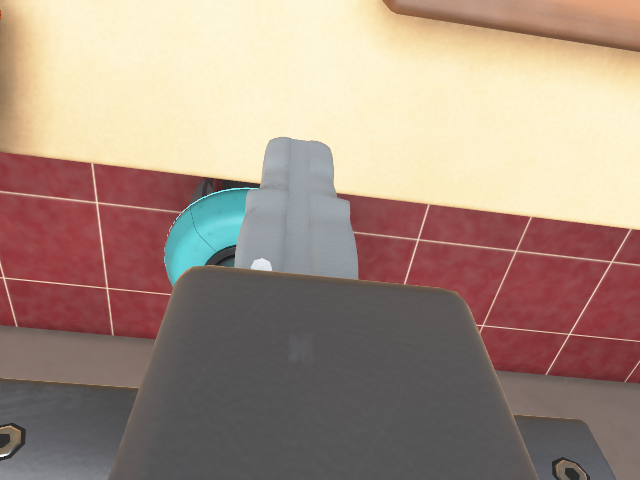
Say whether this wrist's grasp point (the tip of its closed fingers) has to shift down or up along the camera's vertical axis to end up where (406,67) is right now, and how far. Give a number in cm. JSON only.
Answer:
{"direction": "up", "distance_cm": 12.3}

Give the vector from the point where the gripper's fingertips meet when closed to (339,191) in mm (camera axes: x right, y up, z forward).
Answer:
(27, 22, 324)

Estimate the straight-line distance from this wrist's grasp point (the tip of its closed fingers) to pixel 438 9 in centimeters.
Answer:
24.1

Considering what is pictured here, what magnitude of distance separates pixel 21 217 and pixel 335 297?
154.5cm

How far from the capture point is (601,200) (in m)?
0.499

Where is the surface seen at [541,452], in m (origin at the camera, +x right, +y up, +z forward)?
(0.029, -0.027, 0.063)

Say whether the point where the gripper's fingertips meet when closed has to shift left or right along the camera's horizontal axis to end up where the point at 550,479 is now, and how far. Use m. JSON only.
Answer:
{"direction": "right", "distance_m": 0.036}

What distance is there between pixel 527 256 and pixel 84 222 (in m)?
1.281

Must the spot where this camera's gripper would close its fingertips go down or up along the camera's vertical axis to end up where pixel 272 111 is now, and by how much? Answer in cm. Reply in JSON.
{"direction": "up", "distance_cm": 9.0}

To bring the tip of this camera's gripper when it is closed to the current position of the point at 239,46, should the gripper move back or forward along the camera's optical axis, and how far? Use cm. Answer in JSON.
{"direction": "forward", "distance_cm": 24.5}

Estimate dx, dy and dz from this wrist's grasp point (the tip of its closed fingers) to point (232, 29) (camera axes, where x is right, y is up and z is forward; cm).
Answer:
(-6.5, 14.7, 23.8)

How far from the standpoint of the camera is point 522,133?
0.458m

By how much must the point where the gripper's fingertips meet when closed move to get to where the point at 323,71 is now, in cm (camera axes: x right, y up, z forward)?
(1.1, 12.0, 25.7)

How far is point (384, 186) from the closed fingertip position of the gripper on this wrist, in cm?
32.9

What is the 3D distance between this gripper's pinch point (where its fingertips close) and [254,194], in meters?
0.044

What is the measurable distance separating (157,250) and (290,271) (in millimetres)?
1397

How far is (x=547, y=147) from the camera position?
0.466 meters

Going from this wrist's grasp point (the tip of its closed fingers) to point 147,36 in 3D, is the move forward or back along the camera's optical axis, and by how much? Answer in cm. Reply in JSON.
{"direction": "forward", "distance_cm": 24.0}

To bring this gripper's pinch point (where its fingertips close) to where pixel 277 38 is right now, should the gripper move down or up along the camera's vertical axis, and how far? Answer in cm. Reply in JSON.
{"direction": "up", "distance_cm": 14.2}

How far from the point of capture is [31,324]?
157.1 centimetres
